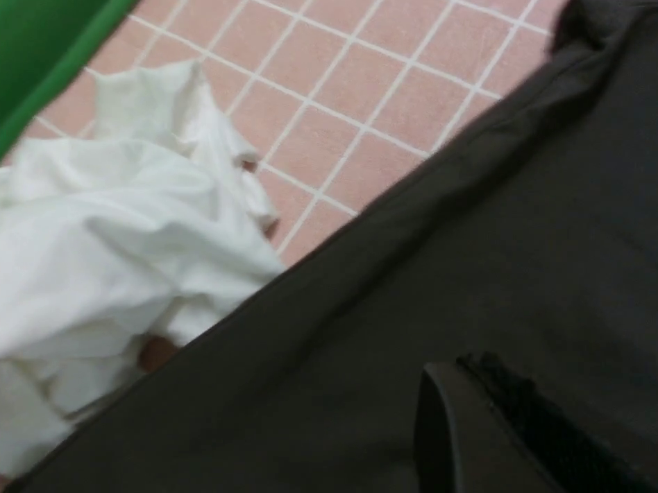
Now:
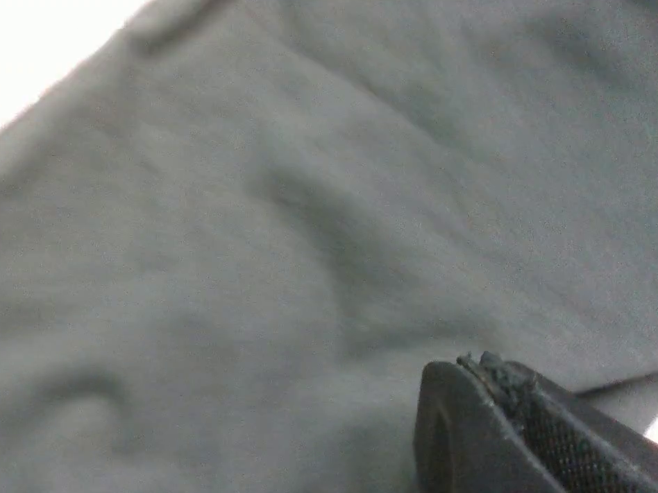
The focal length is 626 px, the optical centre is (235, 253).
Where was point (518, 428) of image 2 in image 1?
on the gripper
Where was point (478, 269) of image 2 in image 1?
out of view
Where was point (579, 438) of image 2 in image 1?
on the gripper
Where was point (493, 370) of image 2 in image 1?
on the gripper
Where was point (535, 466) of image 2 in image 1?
on the gripper
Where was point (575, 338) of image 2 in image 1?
out of view
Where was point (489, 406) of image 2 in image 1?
on the gripper
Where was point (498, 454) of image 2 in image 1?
on the gripper
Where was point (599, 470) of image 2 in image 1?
on the gripper
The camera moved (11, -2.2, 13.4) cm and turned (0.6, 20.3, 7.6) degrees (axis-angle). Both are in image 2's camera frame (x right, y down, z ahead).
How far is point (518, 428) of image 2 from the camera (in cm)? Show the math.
In image 1: it moves with the camera, so can't triangulate
Depth by eye ≈ 9.4 cm
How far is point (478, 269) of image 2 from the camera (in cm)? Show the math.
In image 1: out of view, so can't triangulate
Depth by eye ≈ 20.6 cm
